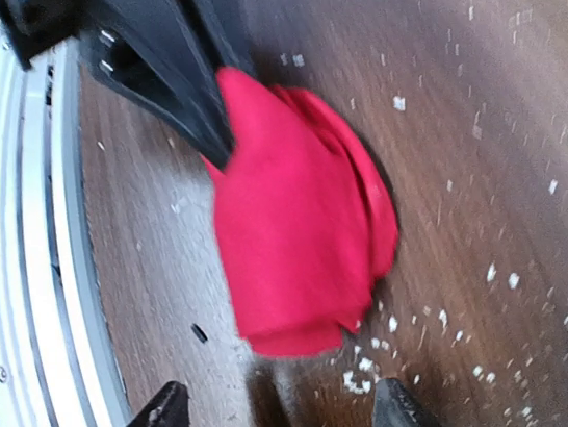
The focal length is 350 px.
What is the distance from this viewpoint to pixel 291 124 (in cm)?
10.1

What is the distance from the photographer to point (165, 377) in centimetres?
12.9

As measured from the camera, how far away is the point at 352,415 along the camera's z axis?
111 mm

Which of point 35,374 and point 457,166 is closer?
point 457,166

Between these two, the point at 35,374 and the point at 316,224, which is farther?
the point at 35,374

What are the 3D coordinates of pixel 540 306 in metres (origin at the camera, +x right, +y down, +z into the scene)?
(0.094, 0.034, 0.103)

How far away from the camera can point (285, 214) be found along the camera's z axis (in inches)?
3.68

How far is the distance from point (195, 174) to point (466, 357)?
0.13m

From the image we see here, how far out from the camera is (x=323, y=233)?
0.320 feet

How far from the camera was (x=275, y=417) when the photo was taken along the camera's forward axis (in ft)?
0.38

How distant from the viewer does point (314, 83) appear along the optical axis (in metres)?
0.15

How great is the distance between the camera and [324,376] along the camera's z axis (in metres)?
0.12

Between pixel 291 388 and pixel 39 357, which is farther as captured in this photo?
pixel 39 357

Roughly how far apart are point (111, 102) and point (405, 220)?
0.531 ft

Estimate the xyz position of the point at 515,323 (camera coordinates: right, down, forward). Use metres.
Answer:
(0.083, 0.039, 0.104)

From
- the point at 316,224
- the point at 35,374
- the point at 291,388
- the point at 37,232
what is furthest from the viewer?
the point at 37,232

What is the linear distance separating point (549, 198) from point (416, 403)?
0.10 meters

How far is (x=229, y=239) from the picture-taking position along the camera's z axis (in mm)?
97

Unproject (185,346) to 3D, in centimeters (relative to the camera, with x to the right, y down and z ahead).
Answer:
(-3.9, 5.3, 13.1)

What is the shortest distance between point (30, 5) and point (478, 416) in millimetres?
194

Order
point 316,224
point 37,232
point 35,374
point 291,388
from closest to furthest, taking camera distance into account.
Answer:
point 316,224, point 291,388, point 35,374, point 37,232

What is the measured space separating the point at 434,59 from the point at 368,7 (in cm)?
4.4

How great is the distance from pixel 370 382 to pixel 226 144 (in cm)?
9.5
